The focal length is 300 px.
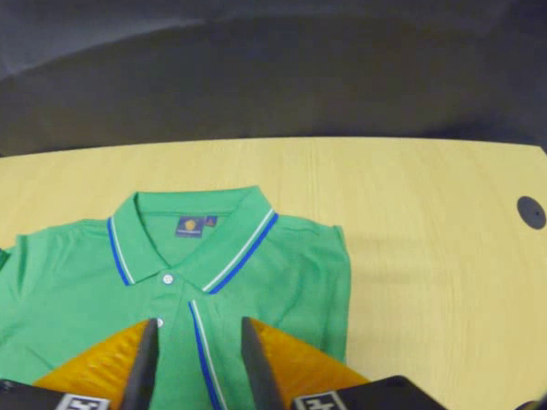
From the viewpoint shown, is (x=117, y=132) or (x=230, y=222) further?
(x=117, y=132)

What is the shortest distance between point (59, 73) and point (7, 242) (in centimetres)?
27.9

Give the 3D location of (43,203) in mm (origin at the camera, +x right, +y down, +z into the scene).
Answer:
(-319, 0, 325)

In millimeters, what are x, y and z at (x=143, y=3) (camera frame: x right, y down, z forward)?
(-118, -244, 220)

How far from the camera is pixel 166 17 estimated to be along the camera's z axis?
0.781 ft

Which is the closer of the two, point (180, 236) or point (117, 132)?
point (180, 236)

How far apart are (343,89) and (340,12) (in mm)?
106

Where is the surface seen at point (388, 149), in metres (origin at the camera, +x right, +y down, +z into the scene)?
(0.155, -0.078, 0.362)

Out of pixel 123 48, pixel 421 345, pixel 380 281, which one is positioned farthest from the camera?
pixel 123 48

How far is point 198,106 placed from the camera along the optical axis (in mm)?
345

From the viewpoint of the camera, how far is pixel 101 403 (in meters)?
0.056

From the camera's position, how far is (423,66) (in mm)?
276

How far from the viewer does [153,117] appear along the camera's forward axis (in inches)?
14.16

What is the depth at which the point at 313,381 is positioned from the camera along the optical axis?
0.291ft

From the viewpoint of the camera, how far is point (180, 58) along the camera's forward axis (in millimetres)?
284

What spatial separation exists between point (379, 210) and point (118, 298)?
273 mm

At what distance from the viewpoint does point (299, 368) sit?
0.325 ft

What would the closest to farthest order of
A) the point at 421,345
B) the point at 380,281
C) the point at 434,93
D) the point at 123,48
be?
the point at 421,345, the point at 380,281, the point at 123,48, the point at 434,93

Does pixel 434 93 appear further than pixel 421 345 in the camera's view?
Yes

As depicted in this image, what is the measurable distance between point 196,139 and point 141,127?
8.1cm

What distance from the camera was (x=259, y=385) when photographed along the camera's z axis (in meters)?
0.097

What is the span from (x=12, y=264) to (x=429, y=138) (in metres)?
0.580

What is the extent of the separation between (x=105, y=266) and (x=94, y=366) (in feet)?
0.666
